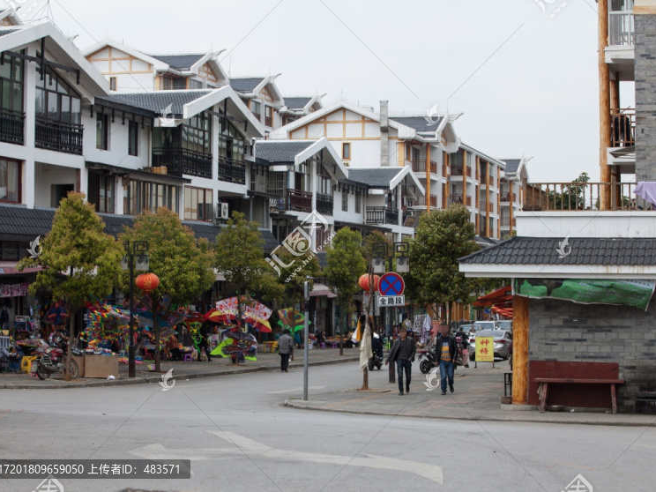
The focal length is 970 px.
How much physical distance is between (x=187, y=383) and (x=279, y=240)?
94.8 ft

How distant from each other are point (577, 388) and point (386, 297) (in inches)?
269

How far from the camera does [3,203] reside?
33291mm

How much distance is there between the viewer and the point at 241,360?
3773cm

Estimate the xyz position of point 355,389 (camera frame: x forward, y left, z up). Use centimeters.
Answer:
(2595, -74, -382)

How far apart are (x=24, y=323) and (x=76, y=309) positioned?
6.58 m

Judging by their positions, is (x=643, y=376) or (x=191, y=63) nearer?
(x=643, y=376)

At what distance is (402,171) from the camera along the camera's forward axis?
239ft

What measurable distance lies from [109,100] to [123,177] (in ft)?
10.5

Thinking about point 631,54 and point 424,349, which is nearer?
point 631,54

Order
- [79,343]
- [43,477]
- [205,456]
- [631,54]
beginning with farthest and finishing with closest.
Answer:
[79,343], [631,54], [205,456], [43,477]

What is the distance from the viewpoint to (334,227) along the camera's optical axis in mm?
64225

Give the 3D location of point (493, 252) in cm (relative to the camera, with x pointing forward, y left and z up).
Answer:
(2026, -342, -14)

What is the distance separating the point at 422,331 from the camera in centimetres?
5031

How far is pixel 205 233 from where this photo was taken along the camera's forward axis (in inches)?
1805

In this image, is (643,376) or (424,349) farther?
(424,349)

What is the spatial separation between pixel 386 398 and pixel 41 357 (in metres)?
10.4

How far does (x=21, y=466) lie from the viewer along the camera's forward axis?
9830mm

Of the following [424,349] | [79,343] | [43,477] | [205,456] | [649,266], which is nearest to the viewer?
[43,477]

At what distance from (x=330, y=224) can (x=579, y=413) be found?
4339 centimetres

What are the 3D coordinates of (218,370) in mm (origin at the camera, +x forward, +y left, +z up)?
(33500, 3791, -4308)

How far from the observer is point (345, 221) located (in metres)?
66.3

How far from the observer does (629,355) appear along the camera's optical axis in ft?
64.3
